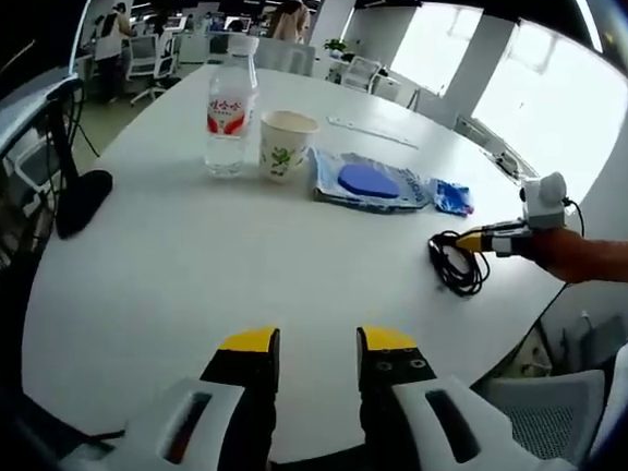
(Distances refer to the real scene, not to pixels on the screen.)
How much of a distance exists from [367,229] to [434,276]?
0.11 meters

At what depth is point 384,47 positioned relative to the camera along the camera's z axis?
135.20 inches

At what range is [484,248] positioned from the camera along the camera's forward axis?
0.875 ft

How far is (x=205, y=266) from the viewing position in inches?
7.49

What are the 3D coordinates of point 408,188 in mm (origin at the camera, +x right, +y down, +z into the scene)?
(164, -82, 371)

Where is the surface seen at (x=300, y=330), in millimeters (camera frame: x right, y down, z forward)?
(-11, 79, 179)

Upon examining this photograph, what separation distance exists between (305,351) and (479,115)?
10.660 ft

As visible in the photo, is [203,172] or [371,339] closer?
[371,339]

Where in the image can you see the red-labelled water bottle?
[230,105]

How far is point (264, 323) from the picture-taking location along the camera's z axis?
6.88 inches

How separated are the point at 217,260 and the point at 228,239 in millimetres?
27

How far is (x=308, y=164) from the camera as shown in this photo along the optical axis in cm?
34.7

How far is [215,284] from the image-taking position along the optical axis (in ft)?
0.60

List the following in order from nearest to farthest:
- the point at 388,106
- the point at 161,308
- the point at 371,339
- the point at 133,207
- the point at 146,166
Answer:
the point at 371,339
the point at 161,308
the point at 133,207
the point at 146,166
the point at 388,106

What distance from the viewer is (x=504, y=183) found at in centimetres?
84.1

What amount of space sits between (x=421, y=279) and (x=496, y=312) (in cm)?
15.8

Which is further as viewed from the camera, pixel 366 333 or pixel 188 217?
pixel 188 217

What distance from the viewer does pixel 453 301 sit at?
0.24 metres
